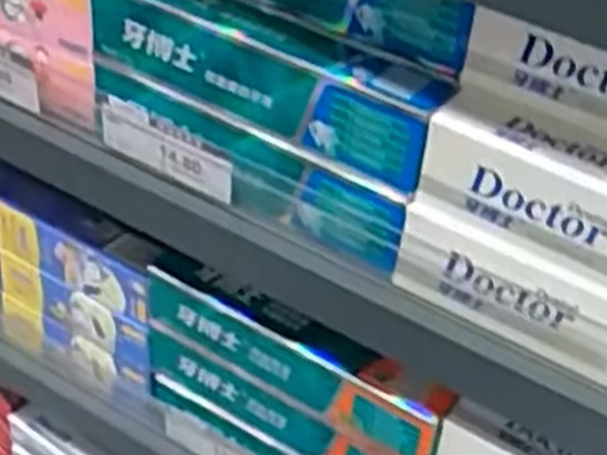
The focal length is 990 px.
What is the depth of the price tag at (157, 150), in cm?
60.7
